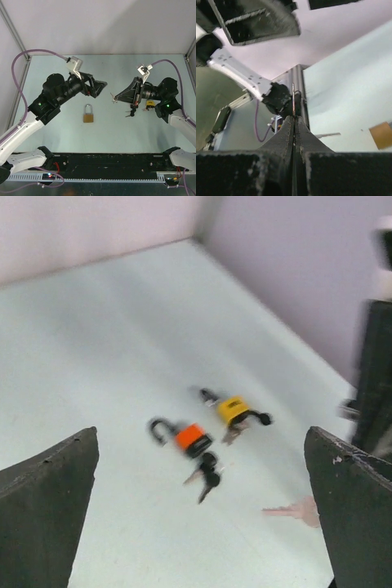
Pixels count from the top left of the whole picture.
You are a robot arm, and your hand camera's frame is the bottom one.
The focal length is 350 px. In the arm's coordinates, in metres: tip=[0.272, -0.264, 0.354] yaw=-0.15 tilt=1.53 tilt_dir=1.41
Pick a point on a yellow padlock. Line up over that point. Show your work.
Yellow padlock: pixel (233, 410)
Spot straight below the gripper: (114, 581)
Error right in the picture ~ 0.152 m
Error up in the picture ~ 0.257 m
Picture right, in the arm's axes = (cos(yaw), sin(yaw)) = (cos(-0.15), sin(-0.15)) = (0.989, -0.149)
Picture up, in the arm's axes = (-sin(yaw), cos(yaw)) = (0.149, 0.989)
Move = error right * picture right + error up * picture up = 0.152 * (0.989, -0.149) + 0.257 * (0.149, 0.989) = (0.189, 0.232) m
Target = tip + move = (0.272, -0.264) + (0.189, 0.232) = (0.461, -0.032) m
Length of the move = sqrt(0.189**2 + 0.232**2) = 0.299 m
Lined up before the move (within 0.02 m)? 0.299 >= 0.02, so no
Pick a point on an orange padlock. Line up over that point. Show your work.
Orange padlock: pixel (190, 438)
Spot straight below the gripper: (114, 581)
Error right in the picture ~ 0.082 m
Error up in the picture ~ 0.195 m
Picture right, in the arm's axes = (cos(yaw), sin(yaw)) = (cos(-0.15), sin(-0.15)) = (0.989, -0.149)
Picture up, in the arm's axes = (-sin(yaw), cos(yaw)) = (0.149, 0.989)
Move = error right * picture right + error up * picture up = 0.082 * (0.989, -0.149) + 0.195 * (0.149, 0.989) = (0.110, 0.181) m
Target = tip + move = (0.272, -0.264) + (0.110, 0.181) = (0.382, -0.083) m
Length of the move = sqrt(0.110**2 + 0.181**2) = 0.212 m
Lined up before the move (within 0.02 m)? 0.212 >= 0.02, so no
